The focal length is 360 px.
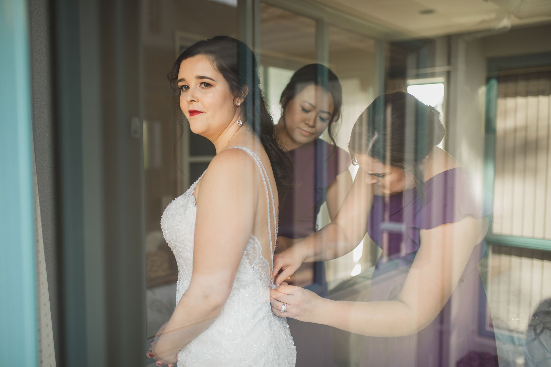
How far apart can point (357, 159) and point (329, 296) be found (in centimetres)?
73

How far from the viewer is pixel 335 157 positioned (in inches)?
56.8

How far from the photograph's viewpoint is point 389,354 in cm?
105

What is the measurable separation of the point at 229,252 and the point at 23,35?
60 cm

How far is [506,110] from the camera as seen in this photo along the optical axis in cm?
73

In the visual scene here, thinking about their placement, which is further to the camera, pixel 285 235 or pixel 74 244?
pixel 285 235

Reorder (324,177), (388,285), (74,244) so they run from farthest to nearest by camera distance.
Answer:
(324,177) > (388,285) > (74,244)

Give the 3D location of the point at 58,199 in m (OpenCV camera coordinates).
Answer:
(-0.49, 0.04, 0.81)

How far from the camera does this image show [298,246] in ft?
3.57

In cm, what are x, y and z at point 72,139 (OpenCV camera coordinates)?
(-46, -10, 81)

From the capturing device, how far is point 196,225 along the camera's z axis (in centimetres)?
71

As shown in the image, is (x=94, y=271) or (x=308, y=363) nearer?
(x=94, y=271)

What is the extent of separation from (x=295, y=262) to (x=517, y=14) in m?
0.77

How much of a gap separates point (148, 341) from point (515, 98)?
3.34ft

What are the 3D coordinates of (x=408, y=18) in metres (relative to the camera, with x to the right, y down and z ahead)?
(0.37, -0.46, 1.00)

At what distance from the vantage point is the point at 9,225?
74 cm

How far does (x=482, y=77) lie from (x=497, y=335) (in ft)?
1.93

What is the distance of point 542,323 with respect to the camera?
762 mm

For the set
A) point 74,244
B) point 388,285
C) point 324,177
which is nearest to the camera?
point 74,244

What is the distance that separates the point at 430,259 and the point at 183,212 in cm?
56

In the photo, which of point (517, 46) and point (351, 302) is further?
point (351, 302)

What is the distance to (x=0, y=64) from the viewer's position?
2.35 feet

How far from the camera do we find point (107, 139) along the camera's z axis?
2.75 ft
